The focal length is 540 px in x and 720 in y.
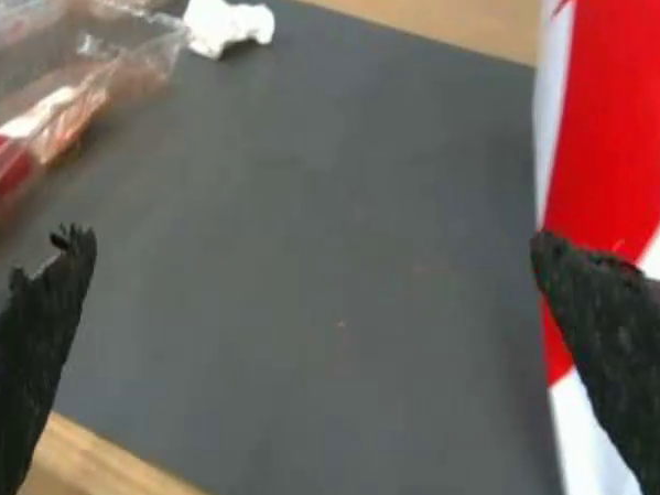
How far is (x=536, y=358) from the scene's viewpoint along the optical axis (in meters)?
0.255

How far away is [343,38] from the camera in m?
0.463

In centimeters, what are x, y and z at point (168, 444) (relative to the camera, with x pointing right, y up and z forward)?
(-5.9, -5.4, 18.9)

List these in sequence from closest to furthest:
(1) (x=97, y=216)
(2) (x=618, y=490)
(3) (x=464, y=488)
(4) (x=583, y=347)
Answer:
(4) (x=583, y=347) < (2) (x=618, y=490) < (3) (x=464, y=488) < (1) (x=97, y=216)

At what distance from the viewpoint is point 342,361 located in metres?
0.232

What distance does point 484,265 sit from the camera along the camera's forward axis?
29.3 cm

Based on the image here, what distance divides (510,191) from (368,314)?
14.2cm

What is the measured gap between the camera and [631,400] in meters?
0.101

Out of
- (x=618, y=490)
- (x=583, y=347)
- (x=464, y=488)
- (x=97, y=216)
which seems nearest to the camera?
(x=583, y=347)

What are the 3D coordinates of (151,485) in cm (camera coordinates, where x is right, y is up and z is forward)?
(-6.1, -6.1, 17.8)

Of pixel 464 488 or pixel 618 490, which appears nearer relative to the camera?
pixel 618 490

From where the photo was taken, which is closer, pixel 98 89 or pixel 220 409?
pixel 220 409

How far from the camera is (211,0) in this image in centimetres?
39.9

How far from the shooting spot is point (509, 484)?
20.8 cm

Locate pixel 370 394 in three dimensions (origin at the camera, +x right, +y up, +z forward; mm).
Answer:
(16, -45, 223)

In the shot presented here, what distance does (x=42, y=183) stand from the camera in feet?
0.872

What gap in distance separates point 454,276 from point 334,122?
125mm

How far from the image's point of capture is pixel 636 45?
155 mm

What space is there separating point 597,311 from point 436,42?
1.368ft

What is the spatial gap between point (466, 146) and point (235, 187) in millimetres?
168

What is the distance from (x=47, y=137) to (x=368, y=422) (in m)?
0.181

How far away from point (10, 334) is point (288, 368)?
0.489ft

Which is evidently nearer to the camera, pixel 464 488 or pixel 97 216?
pixel 464 488
